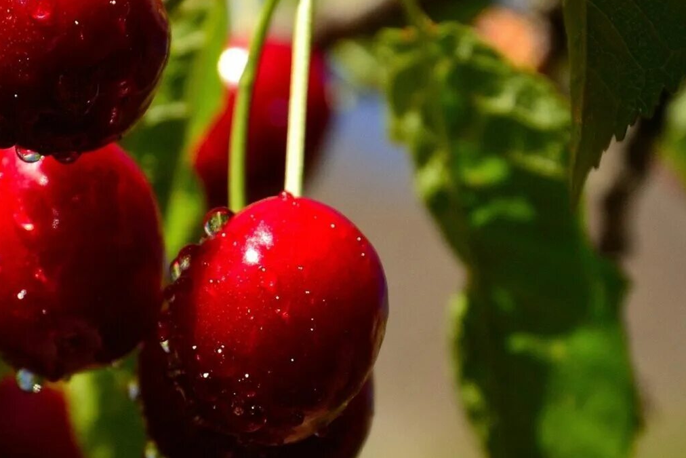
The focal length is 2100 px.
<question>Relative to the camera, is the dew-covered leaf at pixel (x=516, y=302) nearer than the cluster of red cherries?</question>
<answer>No.</answer>
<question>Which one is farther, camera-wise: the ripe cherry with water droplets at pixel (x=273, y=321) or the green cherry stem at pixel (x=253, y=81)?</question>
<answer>green cherry stem</answer>
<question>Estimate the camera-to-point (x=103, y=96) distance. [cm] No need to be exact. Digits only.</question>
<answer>17</answer>
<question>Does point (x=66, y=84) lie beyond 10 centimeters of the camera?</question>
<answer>Yes.</answer>
